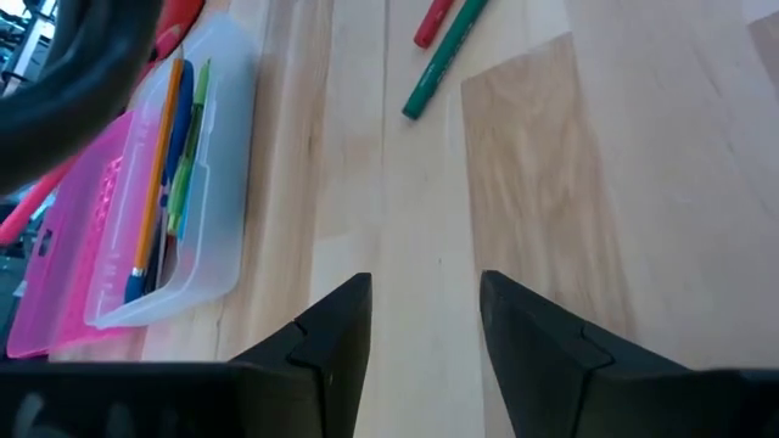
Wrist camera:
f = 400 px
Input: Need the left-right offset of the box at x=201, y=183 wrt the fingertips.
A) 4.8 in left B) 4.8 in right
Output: A) 4.8 in left
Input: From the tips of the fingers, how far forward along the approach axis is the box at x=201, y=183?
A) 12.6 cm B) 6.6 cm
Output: A) 12.6 cm
